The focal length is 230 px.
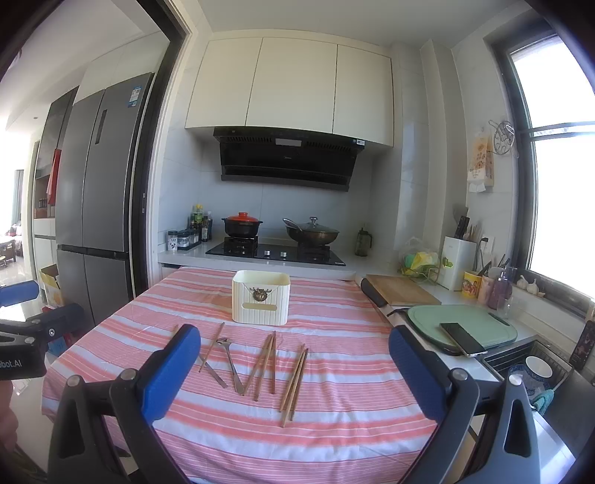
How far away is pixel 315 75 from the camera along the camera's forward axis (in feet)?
3.48

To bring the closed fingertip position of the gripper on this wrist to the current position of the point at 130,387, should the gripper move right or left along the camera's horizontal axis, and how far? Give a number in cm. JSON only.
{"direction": "left", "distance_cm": 6.2}

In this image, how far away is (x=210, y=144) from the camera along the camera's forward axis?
4.869 ft

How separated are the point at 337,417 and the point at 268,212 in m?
1.44

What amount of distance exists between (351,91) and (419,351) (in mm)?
1487

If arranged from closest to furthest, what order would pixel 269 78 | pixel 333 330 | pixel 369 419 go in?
1. pixel 369 419
2. pixel 333 330
3. pixel 269 78

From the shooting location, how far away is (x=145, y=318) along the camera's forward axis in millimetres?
550

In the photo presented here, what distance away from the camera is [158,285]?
79.5 cm

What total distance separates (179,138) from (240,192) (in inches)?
23.94

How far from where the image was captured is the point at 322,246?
133.3cm

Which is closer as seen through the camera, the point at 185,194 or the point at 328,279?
the point at 328,279

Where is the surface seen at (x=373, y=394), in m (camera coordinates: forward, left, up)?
(0.380, -0.160, -0.274)

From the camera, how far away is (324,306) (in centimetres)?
79.2

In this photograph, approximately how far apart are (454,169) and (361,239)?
0.79 meters

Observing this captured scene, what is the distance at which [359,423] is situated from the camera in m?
0.30

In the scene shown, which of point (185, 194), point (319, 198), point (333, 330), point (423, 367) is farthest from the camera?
point (319, 198)

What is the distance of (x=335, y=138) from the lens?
1.17m

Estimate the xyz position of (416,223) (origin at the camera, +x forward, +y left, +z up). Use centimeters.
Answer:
(115.3, -69.7, 19.4)

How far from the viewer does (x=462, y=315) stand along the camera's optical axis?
0.59 metres

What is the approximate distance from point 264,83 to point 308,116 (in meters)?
0.35

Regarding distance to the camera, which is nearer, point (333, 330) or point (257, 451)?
point (257, 451)

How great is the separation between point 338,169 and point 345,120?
352 millimetres

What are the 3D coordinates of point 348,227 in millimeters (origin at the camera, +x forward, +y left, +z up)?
(1641, -402, 222)

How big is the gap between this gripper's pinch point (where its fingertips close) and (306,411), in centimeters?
31.2

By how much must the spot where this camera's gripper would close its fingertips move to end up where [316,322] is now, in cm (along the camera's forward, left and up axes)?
(54.9, -6.9, -16.2)

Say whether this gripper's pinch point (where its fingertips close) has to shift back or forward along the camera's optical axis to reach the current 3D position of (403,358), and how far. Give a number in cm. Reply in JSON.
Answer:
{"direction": "back", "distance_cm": 3.6}

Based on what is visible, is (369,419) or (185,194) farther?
(185,194)
